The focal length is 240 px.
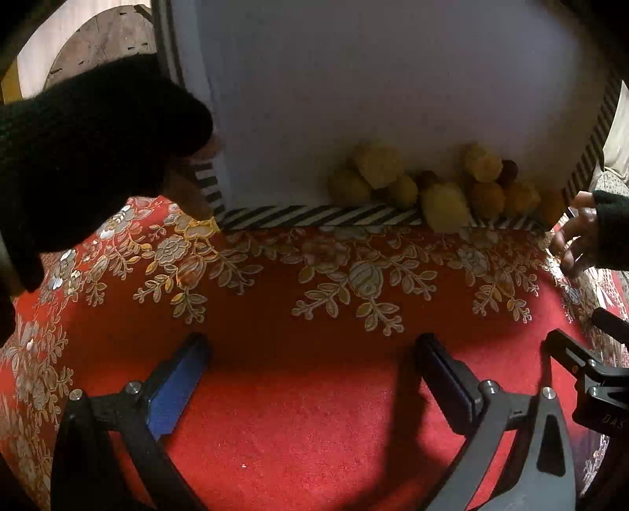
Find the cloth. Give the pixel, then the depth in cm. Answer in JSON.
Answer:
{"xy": [315, 432], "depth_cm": 8.8}

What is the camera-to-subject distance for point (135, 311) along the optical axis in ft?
0.40

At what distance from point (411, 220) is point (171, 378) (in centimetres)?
17.1

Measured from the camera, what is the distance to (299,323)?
4.73 inches

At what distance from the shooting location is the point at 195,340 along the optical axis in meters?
0.10

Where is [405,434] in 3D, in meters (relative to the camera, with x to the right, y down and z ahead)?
(0.043, 0.079, 0.085)

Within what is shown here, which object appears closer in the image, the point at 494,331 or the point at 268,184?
the point at 494,331

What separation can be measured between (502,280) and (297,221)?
6.10 inches

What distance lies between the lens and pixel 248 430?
8.8 centimetres

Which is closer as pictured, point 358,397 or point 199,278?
point 358,397

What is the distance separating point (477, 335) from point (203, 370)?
0.490 feet

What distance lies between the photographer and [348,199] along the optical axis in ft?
0.50

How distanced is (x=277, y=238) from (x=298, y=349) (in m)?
0.07

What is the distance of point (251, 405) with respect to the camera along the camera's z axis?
95 mm

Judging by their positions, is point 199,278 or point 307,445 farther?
point 199,278

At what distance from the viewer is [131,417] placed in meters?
0.05

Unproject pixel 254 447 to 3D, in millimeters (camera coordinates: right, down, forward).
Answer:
(-26, 81, 83)

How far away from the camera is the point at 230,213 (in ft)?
0.53
